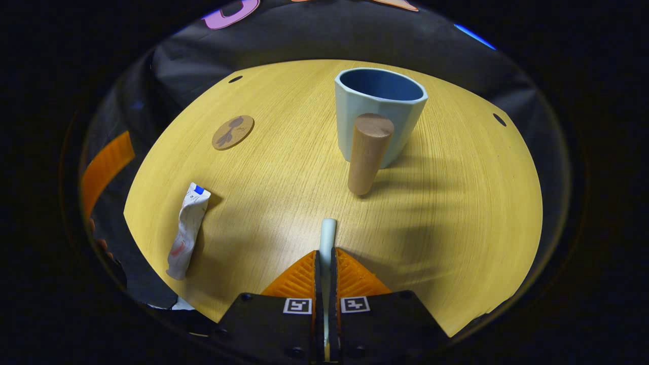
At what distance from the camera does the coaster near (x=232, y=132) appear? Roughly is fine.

22 centimeters.

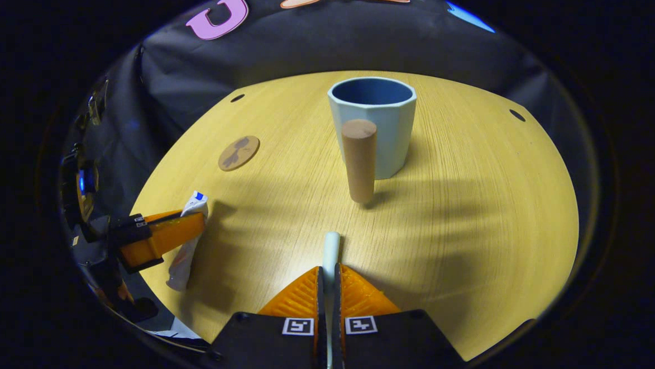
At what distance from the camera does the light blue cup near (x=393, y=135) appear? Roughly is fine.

13 centimeters.

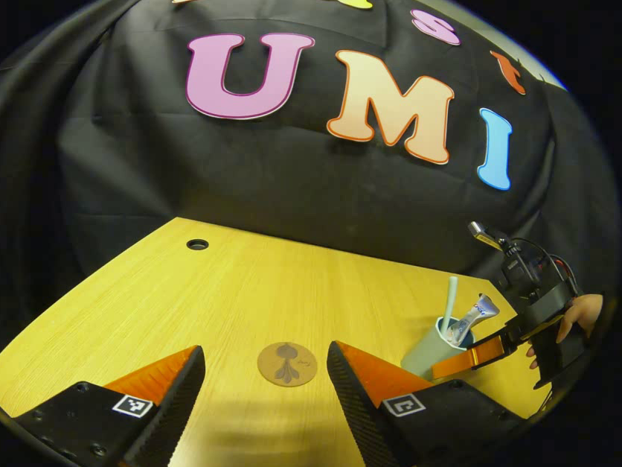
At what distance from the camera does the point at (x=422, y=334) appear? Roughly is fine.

38 centimeters.

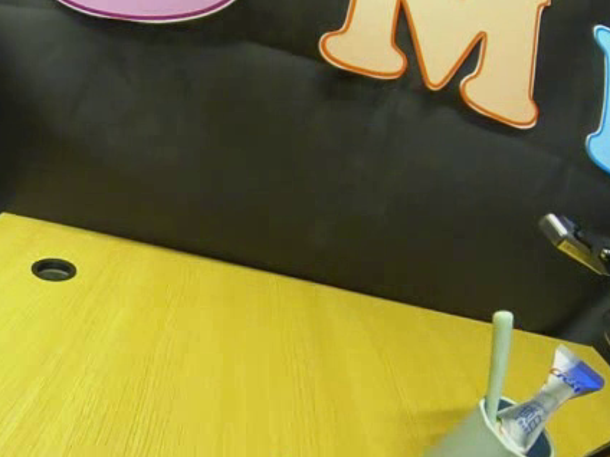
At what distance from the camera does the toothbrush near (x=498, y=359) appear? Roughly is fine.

27 centimeters.

